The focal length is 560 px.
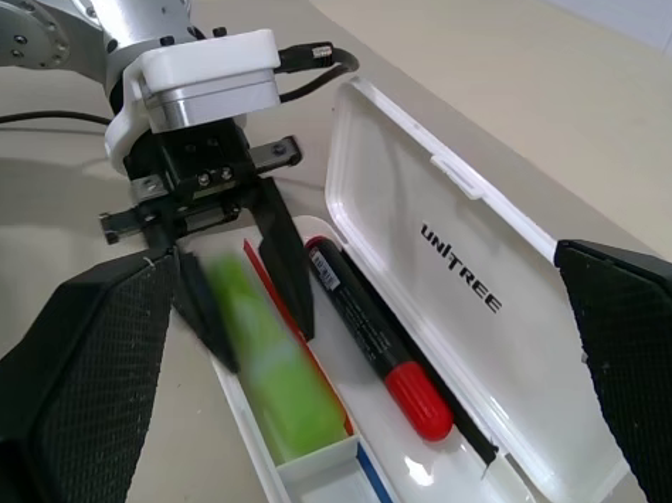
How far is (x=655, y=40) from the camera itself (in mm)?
675

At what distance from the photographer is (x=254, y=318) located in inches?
10.71

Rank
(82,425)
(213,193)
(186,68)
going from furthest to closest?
(213,193), (186,68), (82,425)

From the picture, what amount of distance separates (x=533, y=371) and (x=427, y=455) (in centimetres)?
5.7

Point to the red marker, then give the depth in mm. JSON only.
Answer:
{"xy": [374, 339], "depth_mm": 261}

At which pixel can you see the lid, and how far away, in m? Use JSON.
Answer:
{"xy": [474, 312], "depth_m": 0.239}

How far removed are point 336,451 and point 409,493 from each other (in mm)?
32

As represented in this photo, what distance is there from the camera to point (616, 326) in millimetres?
84

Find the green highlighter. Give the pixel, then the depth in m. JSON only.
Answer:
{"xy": [277, 369], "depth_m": 0.254}

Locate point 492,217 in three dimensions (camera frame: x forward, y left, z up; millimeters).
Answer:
(210, -59, 13)

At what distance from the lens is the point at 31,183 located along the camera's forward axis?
0.340 meters

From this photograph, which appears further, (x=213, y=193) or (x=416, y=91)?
(x=416, y=91)

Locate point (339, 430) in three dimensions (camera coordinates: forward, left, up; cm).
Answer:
(23.7, -0.1, -7.4)

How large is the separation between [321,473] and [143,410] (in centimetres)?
15.9

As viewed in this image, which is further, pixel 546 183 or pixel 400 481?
pixel 546 183

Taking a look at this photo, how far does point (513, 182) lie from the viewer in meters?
0.407

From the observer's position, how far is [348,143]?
0.295 m

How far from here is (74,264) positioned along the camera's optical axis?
0.290 m

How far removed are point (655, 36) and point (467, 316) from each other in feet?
2.027

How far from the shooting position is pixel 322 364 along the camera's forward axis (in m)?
0.264
